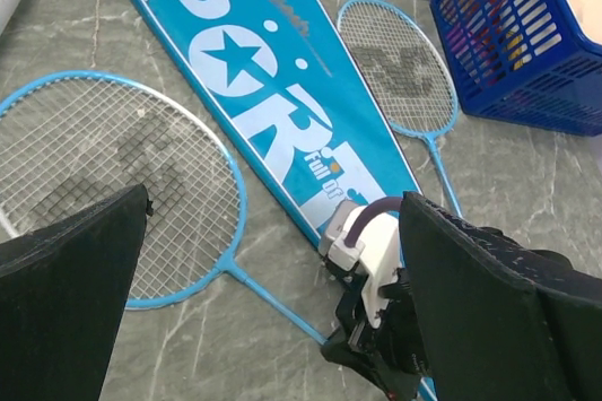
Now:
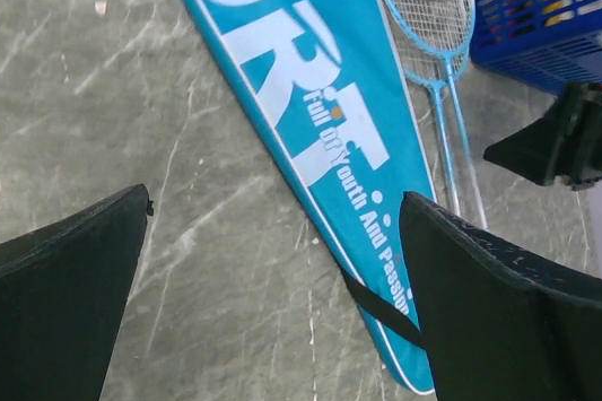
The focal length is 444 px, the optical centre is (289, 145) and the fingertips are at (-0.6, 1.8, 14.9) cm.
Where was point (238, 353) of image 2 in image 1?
[272, 377]
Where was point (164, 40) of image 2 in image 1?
[189, 128]
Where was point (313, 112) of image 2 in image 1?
[314, 169]
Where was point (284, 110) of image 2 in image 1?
[288, 169]
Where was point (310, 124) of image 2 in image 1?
[312, 179]
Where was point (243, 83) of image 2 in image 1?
[252, 152]
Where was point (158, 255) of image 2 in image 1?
[196, 294]
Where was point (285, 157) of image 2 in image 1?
[293, 206]
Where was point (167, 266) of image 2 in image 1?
[204, 301]
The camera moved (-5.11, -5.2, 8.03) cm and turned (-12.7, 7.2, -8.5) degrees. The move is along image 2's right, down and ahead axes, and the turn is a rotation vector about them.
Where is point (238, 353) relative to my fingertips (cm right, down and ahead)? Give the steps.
In image 1: (272, 377)
Lens distortion: small
Corrected for the turn = (272, 377) rotated by (12.7, -7.2, 8.5) degrees = (194, 257)
Parallax in y = 257 - 353 = -96 px
Pixels from centre = 257 - 145 = 112 px
Depth = (focal length * move down - pixels from centre * move ahead) / parallax = (444 * (-5.2) - 112 * 8.03) / (-96) = (-2308.8 - 899.36) / (-96) = -3208.16 / (-96) = 33.4 cm
Right of the camera ≈ -3.9 cm
Down from the camera ≈ 15.8 cm
Offset = (right, down, depth) - fingertips = (-3.9, 15.8, 33.4) - (-0.6, 1.8, 14.9) = (-3.3, 14.0, 18.5) cm
If I closed now, would that point be between the fingertips? no
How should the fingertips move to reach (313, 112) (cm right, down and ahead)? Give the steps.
In image 1: (314, 169)
Lens distortion: small
Corrected for the turn = (314, 169) rotated by (12.7, -7.2, 8.5) degrees = (262, 69)
Parallax in x = 262 - 313 = -51 px
Pixels from centre = 262 - 289 = -27 px
Depth = (focal length * move right - pixels from centre * move ahead) / parallax = (444 * (-5.11) - (-27) * 8.03) / (-51) = (-2268.84 - (-216.81)) / (-51) = -2052.03 / (-51) = 40.2 cm
Right of the camera = (x - centre x) * depth / focal length = (313 - 289) * 40.2 / 444 = 2.2 cm
Down from the camera = (y - centre y) * depth / focal length = (112 - 145) * 40.2 / 444 = -3.0 cm
Offset = (right, down, depth) - fingertips = (2.2, -3.0, 40.2) - (-0.6, 1.8, 14.9) = (2.8, -4.8, 25.3) cm
If I closed now, would that point be between the fingertips? no
